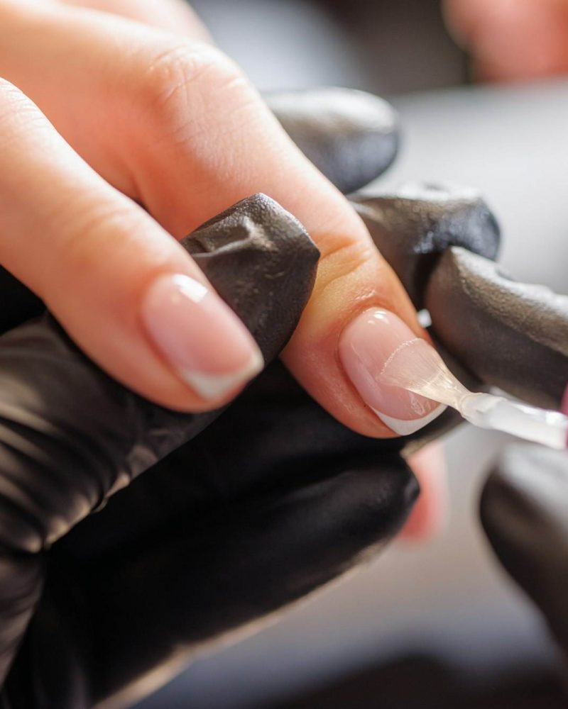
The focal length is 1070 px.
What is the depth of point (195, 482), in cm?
14.0
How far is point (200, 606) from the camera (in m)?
0.141
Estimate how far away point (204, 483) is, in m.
0.140
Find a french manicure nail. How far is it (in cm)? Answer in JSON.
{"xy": [200, 336], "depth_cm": 10.8}
